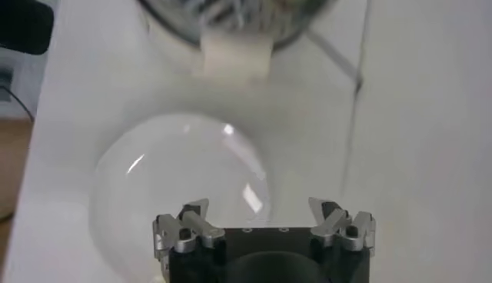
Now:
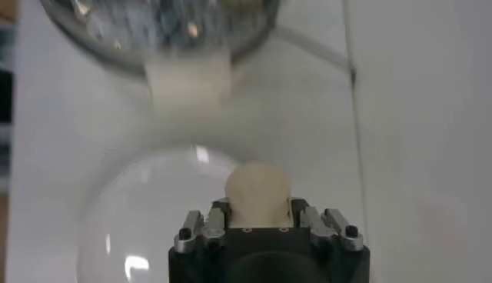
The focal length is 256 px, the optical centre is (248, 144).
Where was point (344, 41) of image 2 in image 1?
[359, 54]
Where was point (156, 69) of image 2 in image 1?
[211, 44]
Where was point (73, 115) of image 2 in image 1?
[104, 61]
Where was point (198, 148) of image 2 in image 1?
[213, 118]
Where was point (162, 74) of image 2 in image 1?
[215, 49]
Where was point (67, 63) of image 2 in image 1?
[107, 10]
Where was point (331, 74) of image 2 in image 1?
[341, 80]
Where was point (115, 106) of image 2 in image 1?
[145, 62]
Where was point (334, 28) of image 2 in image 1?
[353, 39]
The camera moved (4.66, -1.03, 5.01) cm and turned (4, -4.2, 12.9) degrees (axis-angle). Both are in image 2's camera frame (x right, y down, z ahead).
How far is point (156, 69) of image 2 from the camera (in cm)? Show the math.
Same point in image 1: (211, 44)
Lens distortion: small
Corrected for the turn = (211, 44) rotated by (-4, 4.2, -12.9) degrees = (212, 73)
Shift in x = 212 - 156 = 56 px
Pixels from centre = 212 - 248 = -36 px
Depth = (focal length * move right - pixels from centre * move ahead) / shift = (256 * 4.66 - (-36) * 5.01) / 56 = (1192.96 - (-180.36)) / 56 = 1373.32 / 56 = 24.5 cm
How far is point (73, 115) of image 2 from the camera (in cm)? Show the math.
Same point in image 1: (104, 61)
Lens distortion: small
Corrected for the turn = (104, 61) rotated by (-4, 4.2, -12.9) degrees = (118, 113)
Shift in x = 118 - 73 = 45 px
Pixels from centre = 118 - 248 = -130 px
Depth = (focal length * move right - pixels from centre * move ahead) / shift = (256 * 4.66 - (-130) * 5.01) / 45 = (1192.96 - (-651.3)) / 45 = 1844.26 / 45 = 41.0 cm
